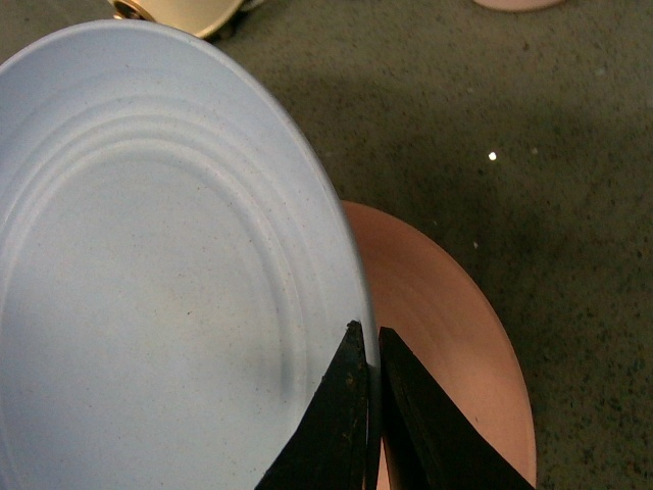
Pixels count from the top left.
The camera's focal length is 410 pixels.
how much farther is the pink plate seen at <439, 338> compared to the light blue plate seen at <154, 277>
Roughly is fine. -> Just about 4 cm.
Can you estimate how far the pink plate seen at <439, 338> is from the light blue plate seen at <154, 277>? Roughly is fine. -> It comes to 12 cm.
Where along the depth axis is the spot at <441, 137>, counting from the camera? Roughly is fine. -> 25 cm or so.
